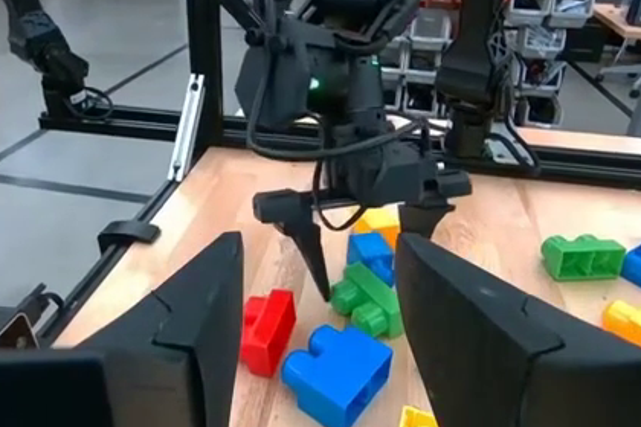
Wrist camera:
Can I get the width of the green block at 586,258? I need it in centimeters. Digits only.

4

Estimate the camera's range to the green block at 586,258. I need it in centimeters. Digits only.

46

